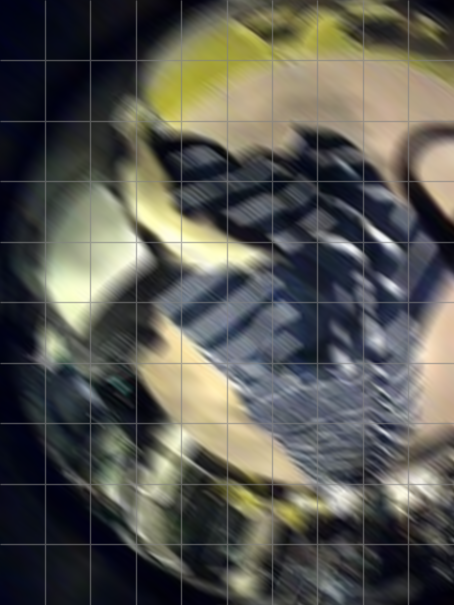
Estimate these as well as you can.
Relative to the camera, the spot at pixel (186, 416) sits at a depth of thirty-nine centimetres.
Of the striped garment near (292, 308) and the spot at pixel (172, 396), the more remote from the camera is the spot at pixel (172, 396).
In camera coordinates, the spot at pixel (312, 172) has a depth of eight centimetres.
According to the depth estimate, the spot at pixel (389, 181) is seven centimetres from the camera.
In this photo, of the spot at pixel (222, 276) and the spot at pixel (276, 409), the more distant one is the spot at pixel (276, 409).
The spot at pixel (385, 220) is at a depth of six centimetres.
